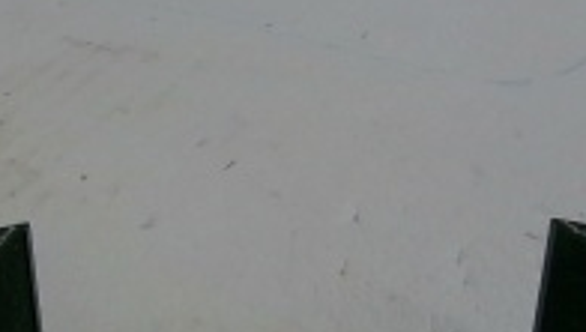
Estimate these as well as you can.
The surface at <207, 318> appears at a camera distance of 14.8cm.
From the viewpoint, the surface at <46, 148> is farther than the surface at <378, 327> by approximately 5.6cm.
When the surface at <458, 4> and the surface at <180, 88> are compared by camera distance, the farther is the surface at <458, 4>.
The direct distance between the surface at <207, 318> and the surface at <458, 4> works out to 17.3cm.
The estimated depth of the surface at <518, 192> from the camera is 18.1cm.
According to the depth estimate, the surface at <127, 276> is 15.8cm from the camera.
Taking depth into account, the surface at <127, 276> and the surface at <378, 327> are 6.3cm apart.
